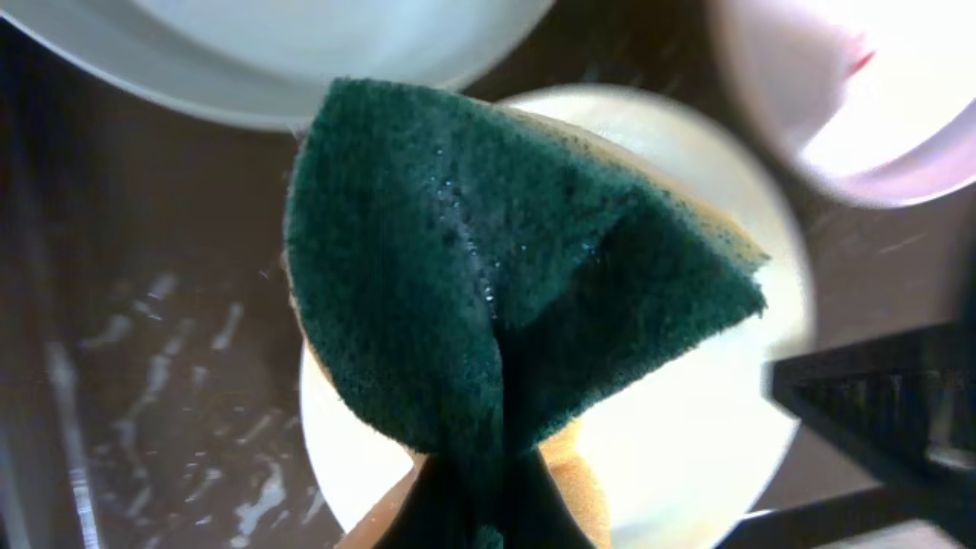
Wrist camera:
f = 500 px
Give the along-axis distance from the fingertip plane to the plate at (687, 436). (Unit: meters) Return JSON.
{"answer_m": 0.083}
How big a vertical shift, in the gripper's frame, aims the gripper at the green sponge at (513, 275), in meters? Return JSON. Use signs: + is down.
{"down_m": -0.036}
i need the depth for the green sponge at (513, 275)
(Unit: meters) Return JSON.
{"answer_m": 0.082}
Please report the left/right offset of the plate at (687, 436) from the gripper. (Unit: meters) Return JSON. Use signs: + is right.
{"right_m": 0.082}
